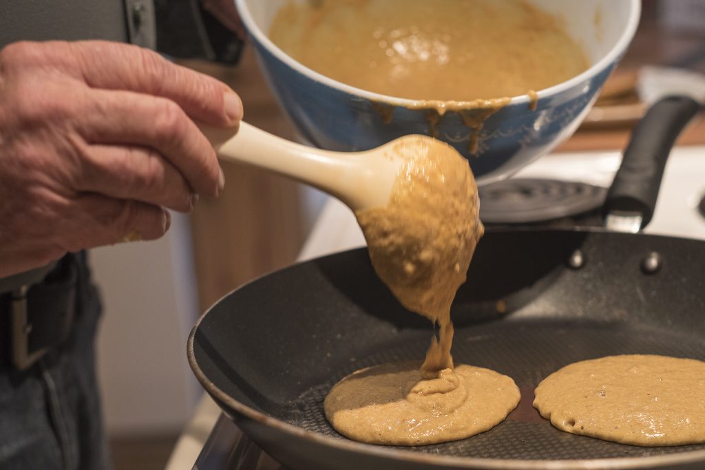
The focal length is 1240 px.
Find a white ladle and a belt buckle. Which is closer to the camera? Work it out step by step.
White ladle: at (314, 164), depth ~ 67.0 cm
Belt buckle: at (23, 332), depth ~ 77.1 cm
Depths: 67.0 < 77.1
Closer to the camera: white ladle
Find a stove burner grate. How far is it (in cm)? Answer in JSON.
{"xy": [536, 201], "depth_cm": 92.3}
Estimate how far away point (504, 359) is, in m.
0.773
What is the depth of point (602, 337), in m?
0.794
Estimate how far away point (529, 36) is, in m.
0.851
